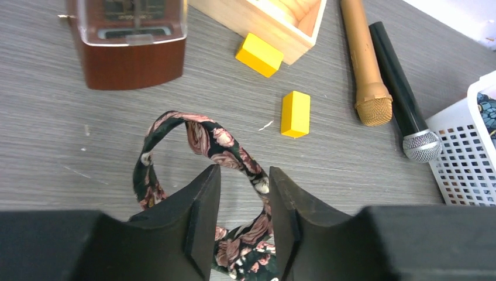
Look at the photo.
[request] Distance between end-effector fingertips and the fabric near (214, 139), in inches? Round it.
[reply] That's about 1in.
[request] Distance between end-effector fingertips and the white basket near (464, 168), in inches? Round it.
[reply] That's about 15in.
